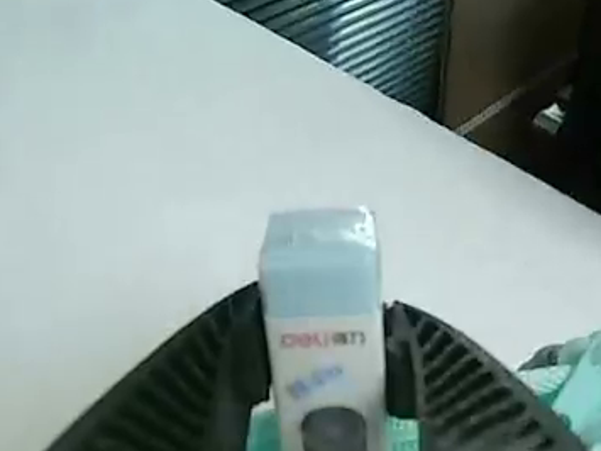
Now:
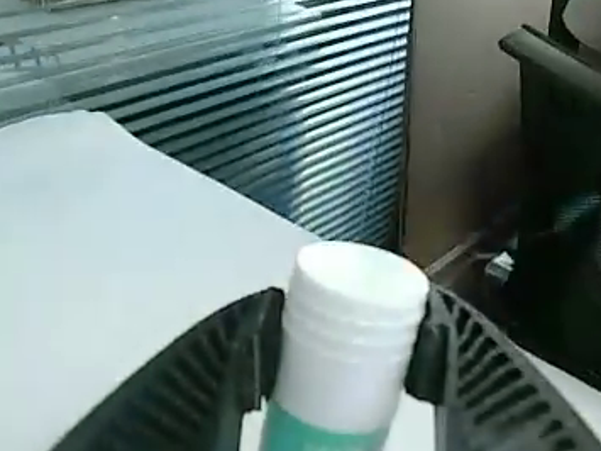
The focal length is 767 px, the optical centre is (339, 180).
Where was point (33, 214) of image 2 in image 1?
[56, 52]
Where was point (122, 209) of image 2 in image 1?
[150, 49]
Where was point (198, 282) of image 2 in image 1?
[232, 127]
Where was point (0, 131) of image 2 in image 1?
out of view
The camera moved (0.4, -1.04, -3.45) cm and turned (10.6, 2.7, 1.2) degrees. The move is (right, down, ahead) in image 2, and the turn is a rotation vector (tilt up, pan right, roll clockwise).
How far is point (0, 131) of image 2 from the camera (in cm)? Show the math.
Same point in image 1: out of view, so can't triangulate
Depth by eye ~ 62.5 cm
